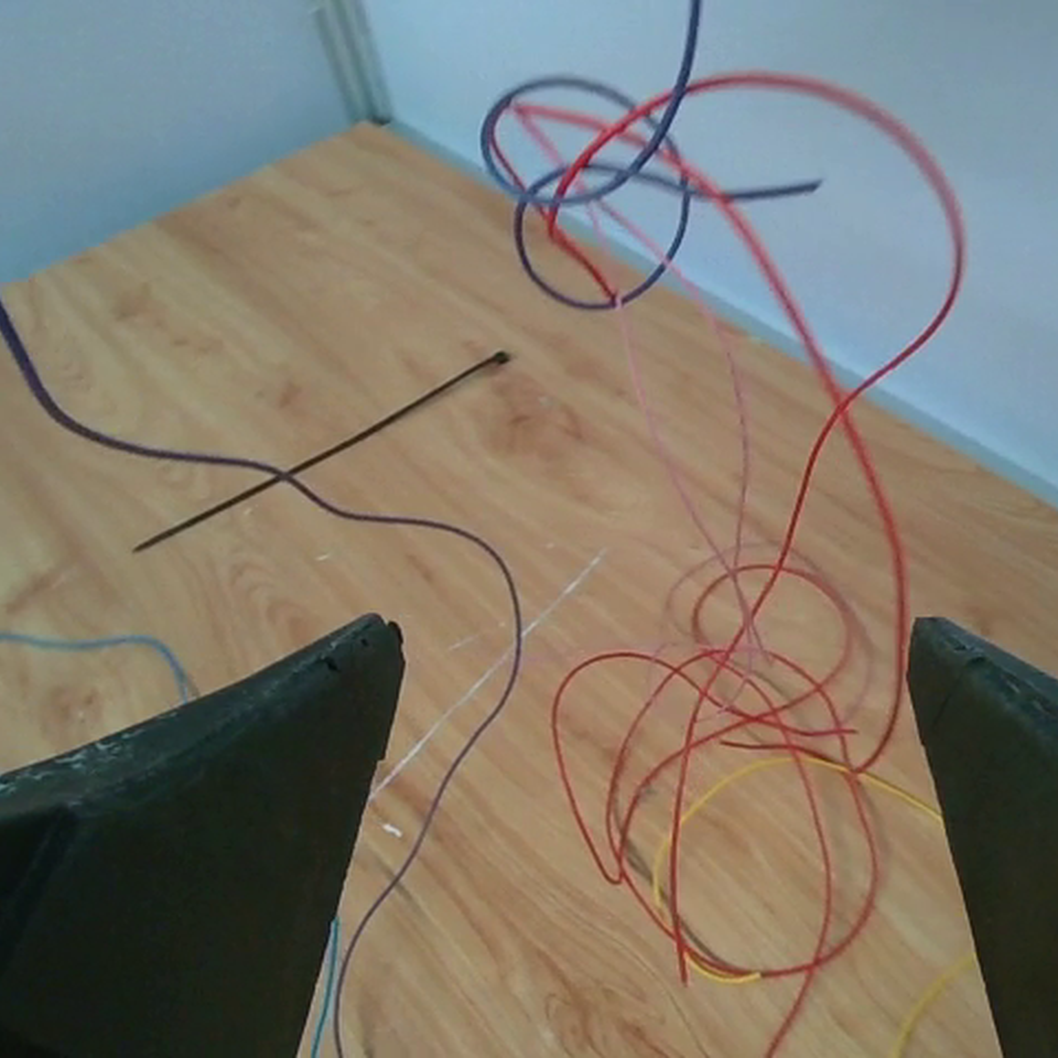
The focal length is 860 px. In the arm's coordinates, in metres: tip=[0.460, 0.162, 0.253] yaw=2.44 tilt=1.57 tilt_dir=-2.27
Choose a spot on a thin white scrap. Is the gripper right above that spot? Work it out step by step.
Thin white scrap: at (598, 560)
Spot straight below the gripper: (668, 969)
Offset right in the image ≈ -0.035 m
Offset up in the image ≈ 0.198 m
Image right, in the arm's axes = (cos(yaw), sin(yaw)) = (cos(2.44), sin(2.44)) = (-0.764, 0.645)
Image up, in the arm's axes = (-sin(yaw), cos(yaw)) = (-0.645, -0.764)
Move = offset right × image right + offset up × image up = -0.035 × (-0.764, 0.645) + 0.198 × (-0.645, -0.764) = (-0.101, -0.174) m
Goal = tip + move = (0.460, 0.162) + (-0.101, -0.174) = (0.359, -0.012) m
Length of the move = √((-0.101)² + (-0.174)²) = 0.201 m
Lined up (within 0.02 m)? 0.201 ≥ 0.02, so no
